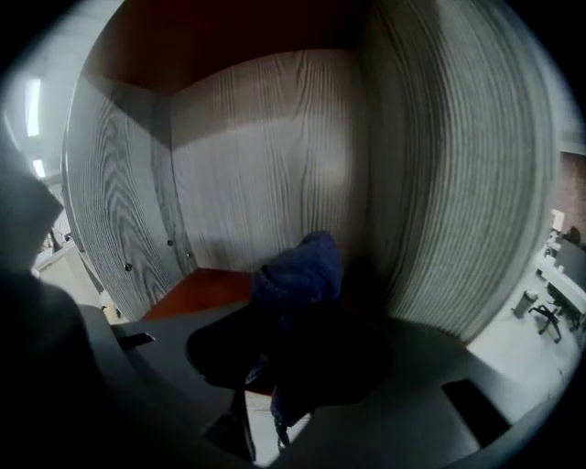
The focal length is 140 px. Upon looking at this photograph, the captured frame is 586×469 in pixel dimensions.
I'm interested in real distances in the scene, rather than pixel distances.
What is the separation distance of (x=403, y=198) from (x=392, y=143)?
3.9cm

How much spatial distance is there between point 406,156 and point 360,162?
0.213ft

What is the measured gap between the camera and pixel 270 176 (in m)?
0.138

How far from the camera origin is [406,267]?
71 millimetres

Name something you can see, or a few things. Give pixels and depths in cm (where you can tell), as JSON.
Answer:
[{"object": "red-brown shelf floor", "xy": [198, 288], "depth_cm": 16.0}, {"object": "dark blue cloth", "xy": [299, 274]}]

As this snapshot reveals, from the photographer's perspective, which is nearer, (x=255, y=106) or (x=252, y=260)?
(x=255, y=106)

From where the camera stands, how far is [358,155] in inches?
4.64

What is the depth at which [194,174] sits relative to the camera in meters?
0.144

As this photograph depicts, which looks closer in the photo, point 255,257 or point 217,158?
point 217,158

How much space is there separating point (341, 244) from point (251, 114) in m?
0.173

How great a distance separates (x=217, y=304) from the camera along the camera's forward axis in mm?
144

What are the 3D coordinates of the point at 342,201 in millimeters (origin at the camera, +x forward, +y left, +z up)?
(139, -52, 31)

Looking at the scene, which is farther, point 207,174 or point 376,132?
point 207,174

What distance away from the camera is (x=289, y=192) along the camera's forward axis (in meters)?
0.143

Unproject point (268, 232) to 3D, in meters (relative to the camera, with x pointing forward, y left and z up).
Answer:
(0.164, 0.030, -0.001)

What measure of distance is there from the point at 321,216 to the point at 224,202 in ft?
0.380

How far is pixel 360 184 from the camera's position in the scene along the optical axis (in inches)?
5.05

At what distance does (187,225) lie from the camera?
0.173m
